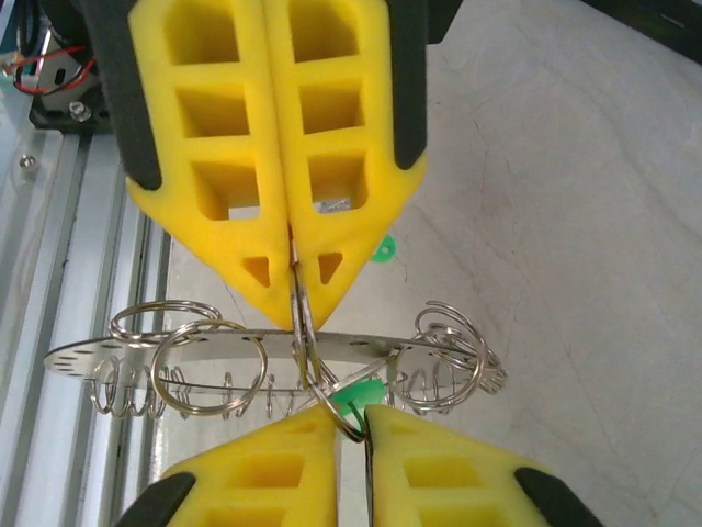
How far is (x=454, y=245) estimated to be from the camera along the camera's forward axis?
30.1cm

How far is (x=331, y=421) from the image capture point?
0.08 metres

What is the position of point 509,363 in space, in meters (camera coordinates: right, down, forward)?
(0.103, 0.062, 0.270)

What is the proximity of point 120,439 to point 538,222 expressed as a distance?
304 mm

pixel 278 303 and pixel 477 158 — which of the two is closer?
pixel 278 303

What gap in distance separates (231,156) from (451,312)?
227 millimetres

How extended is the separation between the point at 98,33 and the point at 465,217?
0.906 feet

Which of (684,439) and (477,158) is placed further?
(477,158)

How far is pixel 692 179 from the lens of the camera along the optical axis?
346 millimetres

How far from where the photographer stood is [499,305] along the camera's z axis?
28.6 cm

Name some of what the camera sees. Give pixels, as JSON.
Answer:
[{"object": "flat perforated grey disc", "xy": [219, 349]}]

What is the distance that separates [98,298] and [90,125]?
0.13 metres

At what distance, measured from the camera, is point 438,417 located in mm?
253

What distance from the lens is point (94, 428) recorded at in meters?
0.23

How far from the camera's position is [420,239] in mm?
300

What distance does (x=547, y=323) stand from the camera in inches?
11.18

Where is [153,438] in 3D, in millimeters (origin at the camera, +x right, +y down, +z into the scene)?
(-106, 95, 235)

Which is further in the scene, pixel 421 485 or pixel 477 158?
pixel 477 158
